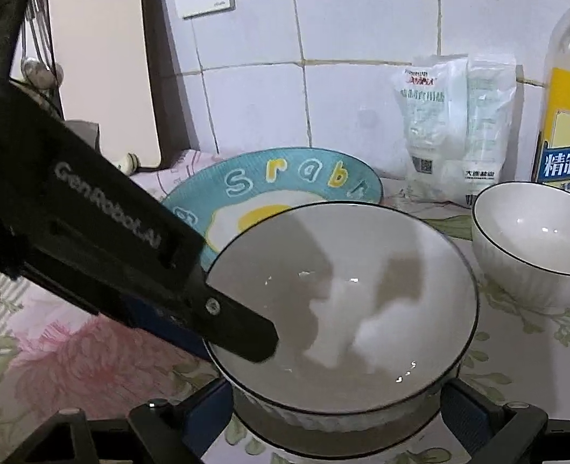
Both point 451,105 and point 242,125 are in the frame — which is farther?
point 242,125

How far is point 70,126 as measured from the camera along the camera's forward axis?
627 millimetres

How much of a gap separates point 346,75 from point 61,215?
0.381m

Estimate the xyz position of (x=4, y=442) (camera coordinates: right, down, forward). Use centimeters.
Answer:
(-23.1, 15.1, 22.9)

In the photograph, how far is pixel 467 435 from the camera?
3.66 inches

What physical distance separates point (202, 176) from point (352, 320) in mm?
283

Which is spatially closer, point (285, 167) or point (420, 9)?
point (420, 9)

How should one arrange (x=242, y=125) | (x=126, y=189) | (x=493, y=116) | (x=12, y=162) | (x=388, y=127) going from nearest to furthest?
(x=12, y=162) < (x=126, y=189) < (x=493, y=116) < (x=388, y=127) < (x=242, y=125)

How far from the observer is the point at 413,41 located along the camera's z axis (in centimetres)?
35.1

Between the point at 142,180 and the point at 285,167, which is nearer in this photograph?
the point at 285,167

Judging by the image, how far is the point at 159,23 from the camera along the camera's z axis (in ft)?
1.569

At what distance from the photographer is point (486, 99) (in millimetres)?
318

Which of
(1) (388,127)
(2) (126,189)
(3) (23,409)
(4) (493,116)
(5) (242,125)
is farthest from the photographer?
(5) (242,125)

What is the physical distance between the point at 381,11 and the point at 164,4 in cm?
29.1

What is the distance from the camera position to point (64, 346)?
301 mm

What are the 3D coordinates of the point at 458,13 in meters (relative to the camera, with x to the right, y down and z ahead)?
(0.151, -0.211, 0.310)

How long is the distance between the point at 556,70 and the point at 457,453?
0.938 feet

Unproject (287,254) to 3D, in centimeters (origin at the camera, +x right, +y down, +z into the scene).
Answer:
(0.1, 1.0, 18.2)

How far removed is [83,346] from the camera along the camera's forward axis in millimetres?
297

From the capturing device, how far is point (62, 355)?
293mm

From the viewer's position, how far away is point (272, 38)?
1.400ft

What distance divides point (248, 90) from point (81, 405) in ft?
1.292
